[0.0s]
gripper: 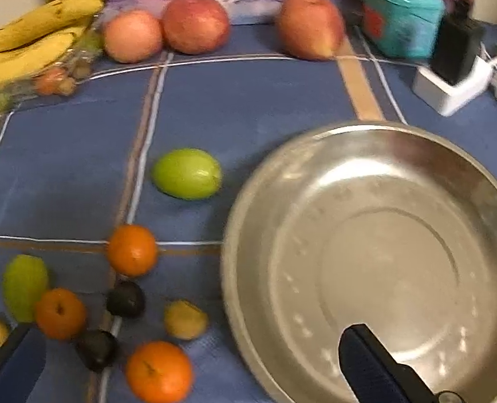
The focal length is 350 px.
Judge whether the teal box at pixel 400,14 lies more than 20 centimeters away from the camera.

yes

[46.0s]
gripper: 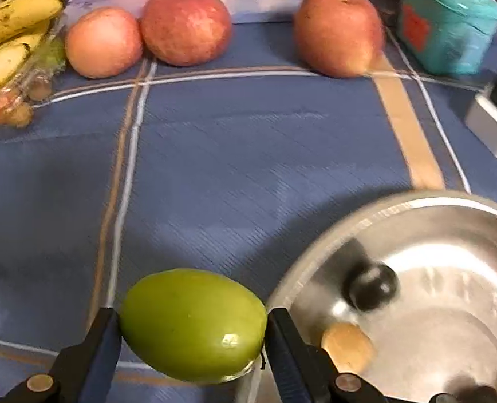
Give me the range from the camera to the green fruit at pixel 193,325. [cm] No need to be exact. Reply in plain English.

About 10 centimeters from the camera.

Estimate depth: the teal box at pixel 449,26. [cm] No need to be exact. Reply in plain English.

23 centimeters, roughly.

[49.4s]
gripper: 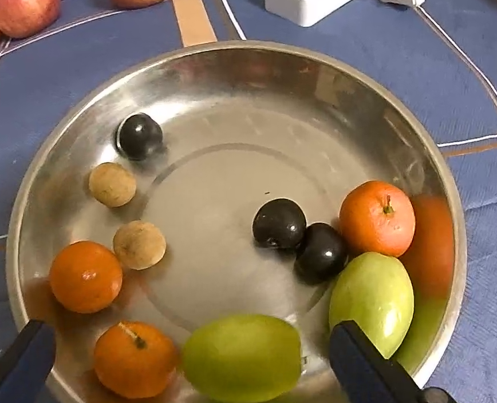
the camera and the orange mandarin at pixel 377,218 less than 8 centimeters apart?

no

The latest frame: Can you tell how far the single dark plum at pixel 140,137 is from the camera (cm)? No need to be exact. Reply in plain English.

That's 19 centimeters.

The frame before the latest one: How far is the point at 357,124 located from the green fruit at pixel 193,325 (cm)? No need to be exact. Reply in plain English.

Somewhere around 20 centimeters.

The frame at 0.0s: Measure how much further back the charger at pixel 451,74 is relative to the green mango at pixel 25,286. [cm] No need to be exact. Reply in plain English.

The gap is 8 centimeters.

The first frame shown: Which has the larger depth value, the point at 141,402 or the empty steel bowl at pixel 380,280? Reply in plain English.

the empty steel bowl at pixel 380,280

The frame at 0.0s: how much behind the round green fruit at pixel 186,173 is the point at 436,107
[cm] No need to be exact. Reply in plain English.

About 7 centimeters.

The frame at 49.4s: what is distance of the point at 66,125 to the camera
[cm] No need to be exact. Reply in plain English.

Approximately 18 centimeters.

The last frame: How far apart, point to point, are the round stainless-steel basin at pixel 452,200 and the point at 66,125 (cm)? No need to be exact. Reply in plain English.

That's roughly 21 centimeters.

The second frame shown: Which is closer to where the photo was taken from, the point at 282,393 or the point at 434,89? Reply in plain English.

That's the point at 282,393.

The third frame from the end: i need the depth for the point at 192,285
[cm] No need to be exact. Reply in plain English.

The depth is 23 centimeters.

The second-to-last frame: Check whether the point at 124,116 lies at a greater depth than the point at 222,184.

yes

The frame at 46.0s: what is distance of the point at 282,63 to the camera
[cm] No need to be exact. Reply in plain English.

Close to 28 centimeters.

